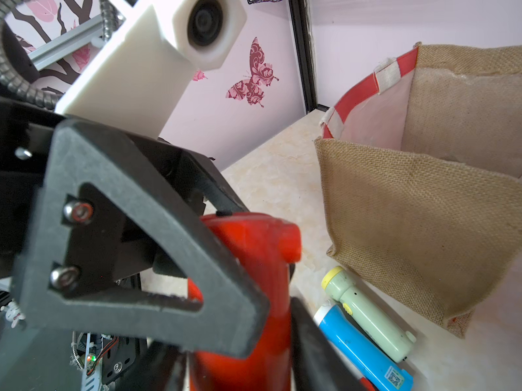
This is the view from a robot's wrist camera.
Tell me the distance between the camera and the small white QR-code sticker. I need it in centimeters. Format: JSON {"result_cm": 5.8}
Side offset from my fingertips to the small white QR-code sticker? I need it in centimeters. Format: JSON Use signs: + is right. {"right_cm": 4.1}
